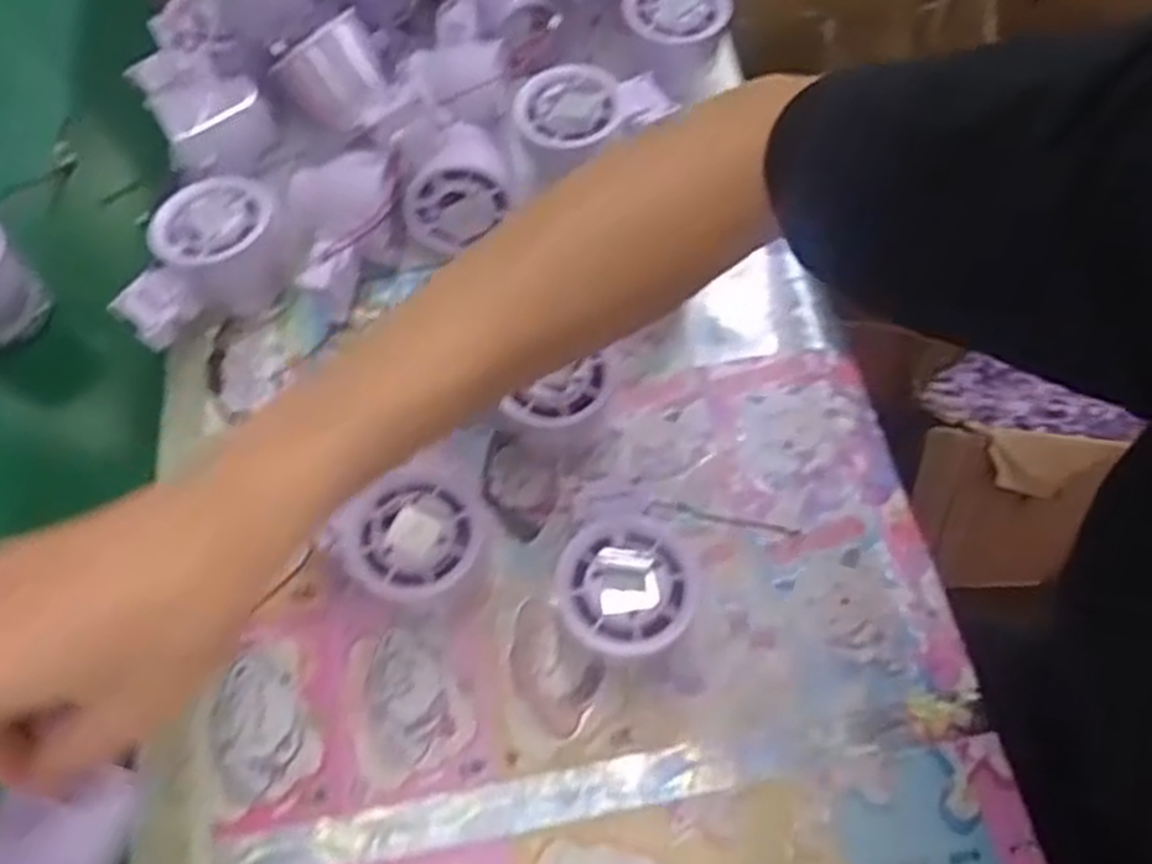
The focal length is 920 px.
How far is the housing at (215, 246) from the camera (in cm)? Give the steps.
Opposite edges: (174, 192), (283, 291)
Real span ~ 7.7 cm
Span in the image = sqrt((283 - 174)**2 + (291 - 192)**2) = 147 px
Distance = focal length * real span / span in the image = 920 * 7.7 / 147 = 48.2 cm
